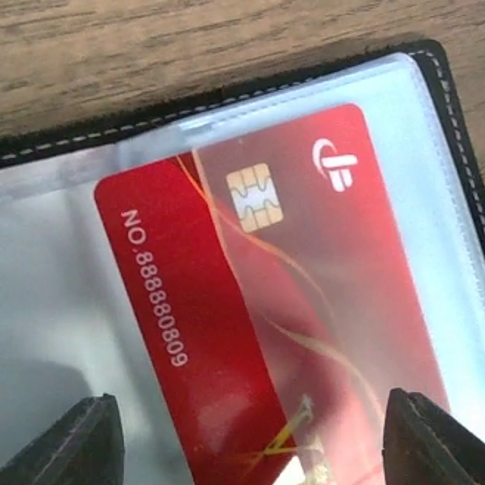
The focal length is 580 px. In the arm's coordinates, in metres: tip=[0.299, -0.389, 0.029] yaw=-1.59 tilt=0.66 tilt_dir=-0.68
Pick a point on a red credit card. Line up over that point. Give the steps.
Red credit card: at (255, 243)
Going straight down, the gripper lands at: (242, 421)
Gap right in the image ~ 0.001 m
Gap up in the image ~ 0.031 m
Image right, in the arm's axes = (cos(yaw), sin(yaw)) = (cos(-1.59), sin(-1.59)) = (-0.019, -1.000)
Image up, in the arm's axes = (-sin(yaw), cos(yaw)) = (1.000, -0.019)
Move = gap right * image right + gap up * image up = 0.001 * (-0.019, -1.000) + 0.031 * (1.000, -0.019) = (0.031, -0.002) m
Target = tip + move = (0.299, -0.389) + (0.031, -0.002) = (0.330, -0.391) m
Distance to move = sqrt(0.031**2 + (-0.002)**2) = 0.031 m
Lined up before moving (within 0.02 m)? 0.031 >= 0.02, so no
